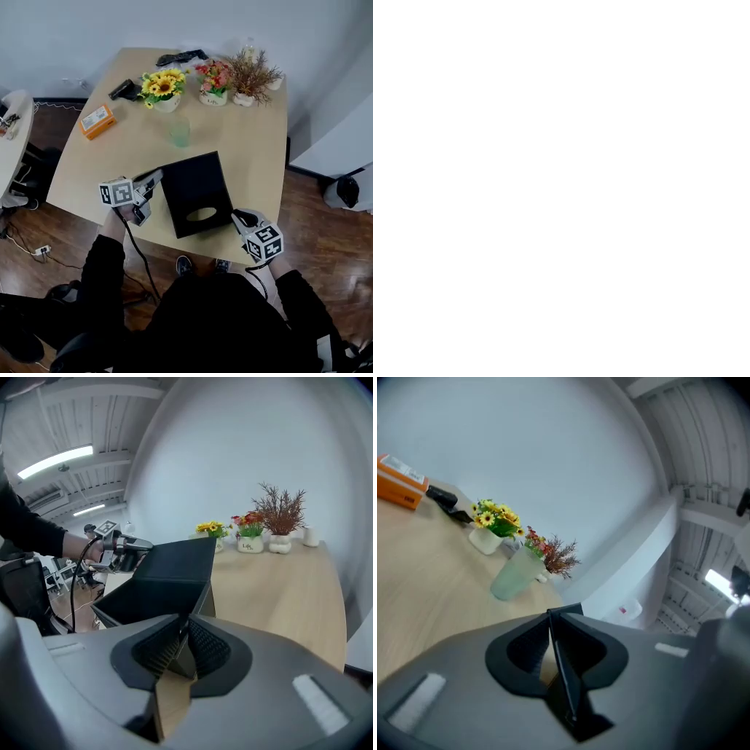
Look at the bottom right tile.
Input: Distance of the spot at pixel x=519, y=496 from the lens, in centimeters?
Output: 66.6 cm
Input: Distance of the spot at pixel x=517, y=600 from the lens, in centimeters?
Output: 30.7 cm
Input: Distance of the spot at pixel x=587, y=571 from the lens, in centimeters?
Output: 118.7 cm
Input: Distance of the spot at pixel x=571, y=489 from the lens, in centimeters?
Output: 76.5 cm
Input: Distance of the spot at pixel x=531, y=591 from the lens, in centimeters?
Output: 43.8 cm
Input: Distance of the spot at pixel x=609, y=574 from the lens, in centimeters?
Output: 102.2 cm
